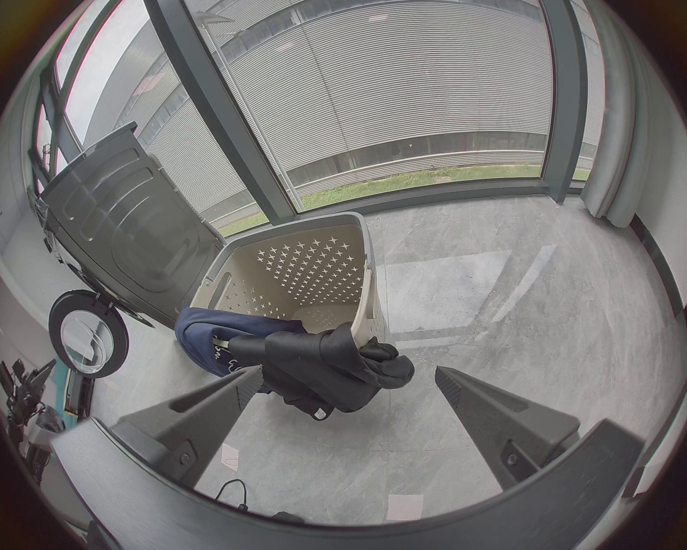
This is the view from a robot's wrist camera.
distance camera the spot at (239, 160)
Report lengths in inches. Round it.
25 inches.
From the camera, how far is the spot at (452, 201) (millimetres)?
800 millimetres.
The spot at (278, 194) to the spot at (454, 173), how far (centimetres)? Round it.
90 centimetres.
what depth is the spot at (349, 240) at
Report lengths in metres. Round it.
0.38 metres.
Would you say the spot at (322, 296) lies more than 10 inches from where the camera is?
Yep.
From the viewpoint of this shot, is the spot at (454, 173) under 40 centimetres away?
Nope.
